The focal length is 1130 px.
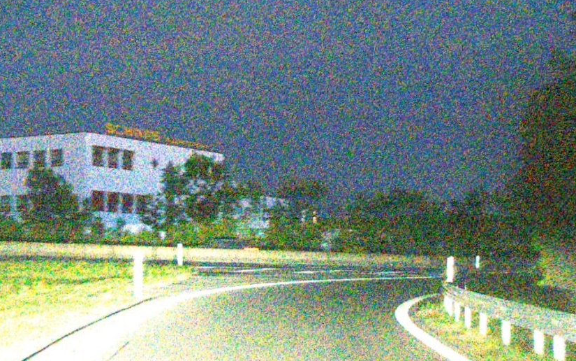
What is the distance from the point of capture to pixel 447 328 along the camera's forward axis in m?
21.6

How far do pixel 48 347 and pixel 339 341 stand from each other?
15.9 ft

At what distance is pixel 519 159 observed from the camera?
22587 millimetres

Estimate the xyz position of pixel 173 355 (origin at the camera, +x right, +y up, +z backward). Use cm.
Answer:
(-145, -212, -1419)

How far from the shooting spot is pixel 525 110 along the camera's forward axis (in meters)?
22.8

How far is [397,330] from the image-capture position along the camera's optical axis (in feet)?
66.9

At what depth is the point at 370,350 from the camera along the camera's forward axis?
16.5 m

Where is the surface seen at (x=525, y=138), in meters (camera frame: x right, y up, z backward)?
(4.65, 0.78, -22.73)

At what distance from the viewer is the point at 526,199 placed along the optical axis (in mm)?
22521

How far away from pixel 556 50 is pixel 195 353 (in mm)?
39344

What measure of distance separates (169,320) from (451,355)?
582 cm

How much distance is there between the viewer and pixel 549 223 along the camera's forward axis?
22744mm

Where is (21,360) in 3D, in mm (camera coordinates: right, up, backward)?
(-3170, -2038, -13157)

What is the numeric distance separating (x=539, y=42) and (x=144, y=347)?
39.2m

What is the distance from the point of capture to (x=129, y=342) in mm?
15529

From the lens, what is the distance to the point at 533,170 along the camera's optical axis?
73.9 ft
